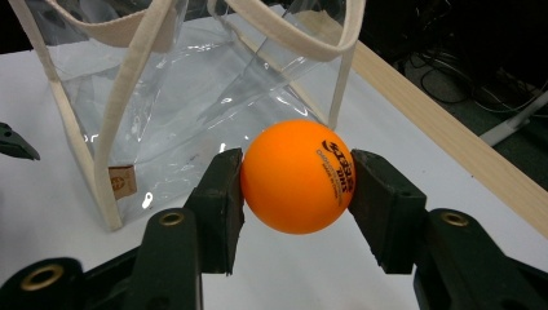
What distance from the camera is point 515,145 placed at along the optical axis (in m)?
1.29

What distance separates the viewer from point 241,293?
0.22 metres

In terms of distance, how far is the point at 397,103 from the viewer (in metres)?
0.41

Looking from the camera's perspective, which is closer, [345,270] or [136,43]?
[136,43]

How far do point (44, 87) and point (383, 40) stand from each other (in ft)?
5.07

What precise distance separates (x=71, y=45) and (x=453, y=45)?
6.292 feet

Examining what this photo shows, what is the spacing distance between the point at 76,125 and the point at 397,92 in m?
0.42

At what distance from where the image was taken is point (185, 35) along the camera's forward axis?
39.5cm

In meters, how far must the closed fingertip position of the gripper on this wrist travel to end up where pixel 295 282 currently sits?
0.15

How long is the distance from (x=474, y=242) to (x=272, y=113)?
0.953 feet

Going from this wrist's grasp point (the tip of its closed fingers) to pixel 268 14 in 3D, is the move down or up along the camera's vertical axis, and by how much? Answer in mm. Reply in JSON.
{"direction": "up", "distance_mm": 66}

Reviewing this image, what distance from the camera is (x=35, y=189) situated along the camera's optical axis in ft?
0.79

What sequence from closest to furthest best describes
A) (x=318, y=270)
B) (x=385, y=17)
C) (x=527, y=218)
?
(x=318, y=270)
(x=527, y=218)
(x=385, y=17)

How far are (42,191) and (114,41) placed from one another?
6.19 inches

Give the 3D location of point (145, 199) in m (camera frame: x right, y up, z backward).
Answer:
(-0.115, -0.040, -0.250)

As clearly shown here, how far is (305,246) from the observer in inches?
9.68

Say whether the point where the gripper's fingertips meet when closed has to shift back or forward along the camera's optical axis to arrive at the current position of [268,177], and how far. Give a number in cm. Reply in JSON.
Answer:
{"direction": "back", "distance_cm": 4.0}

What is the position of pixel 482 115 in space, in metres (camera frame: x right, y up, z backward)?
(1.039, 0.194, -1.385)

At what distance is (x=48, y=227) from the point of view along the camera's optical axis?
0.23 meters

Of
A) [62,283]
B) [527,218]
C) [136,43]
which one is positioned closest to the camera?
[62,283]

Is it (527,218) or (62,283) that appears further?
(527,218)

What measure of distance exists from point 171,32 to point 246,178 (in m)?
0.12

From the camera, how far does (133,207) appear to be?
24.5 centimetres

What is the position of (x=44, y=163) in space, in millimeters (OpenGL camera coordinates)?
(-211, -8, -257)

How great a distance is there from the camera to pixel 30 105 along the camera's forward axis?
0.29 meters

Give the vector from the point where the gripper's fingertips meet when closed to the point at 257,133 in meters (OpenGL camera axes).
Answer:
(-0.026, 0.030, -0.201)

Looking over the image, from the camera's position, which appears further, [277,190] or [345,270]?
[345,270]
